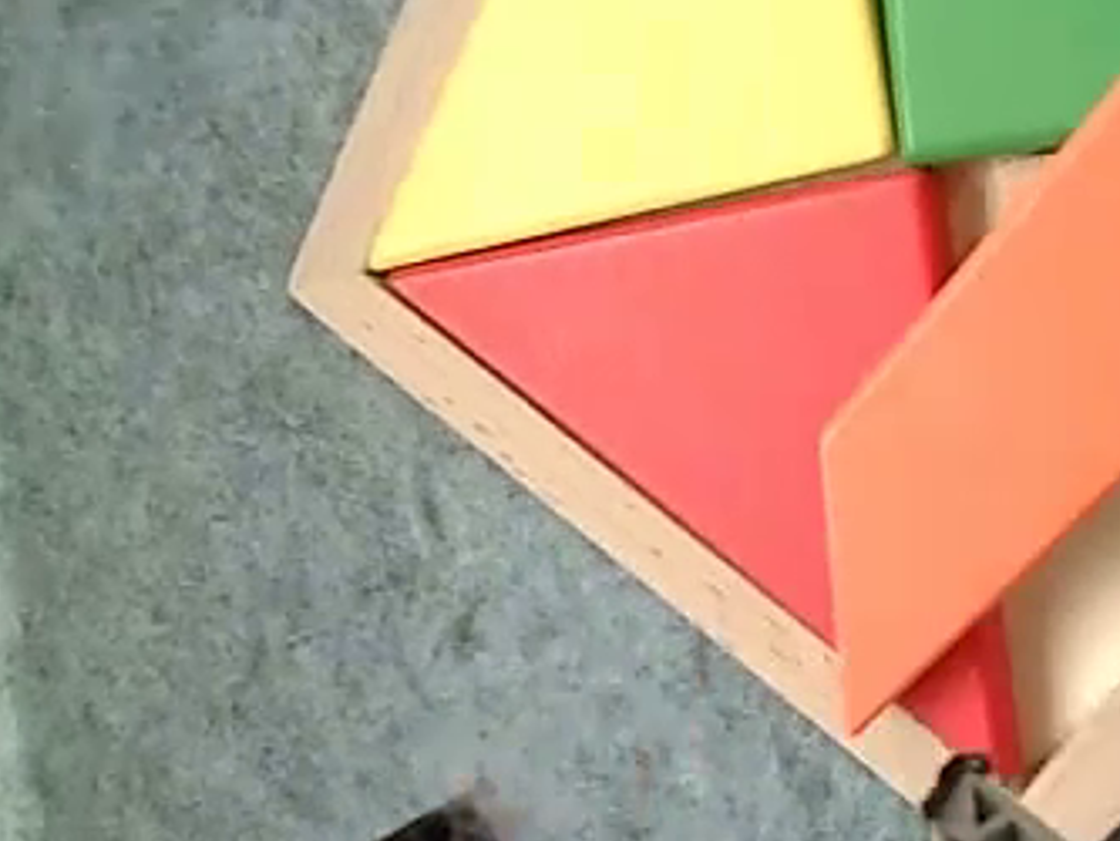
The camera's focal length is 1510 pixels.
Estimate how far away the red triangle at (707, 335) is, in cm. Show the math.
Actual span ~ 4.2 cm
Edges: (607, 459), (832, 182)
Apparent span = sqrt((832 - 607)**2 + (459 - 182)**2) = 357 px
Depth = focal length * actual span / apparent span = 1510 * 4.2 / 357 = 17.8 cm
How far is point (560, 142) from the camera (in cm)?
17.4
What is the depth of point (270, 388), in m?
0.22
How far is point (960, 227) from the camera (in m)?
0.16
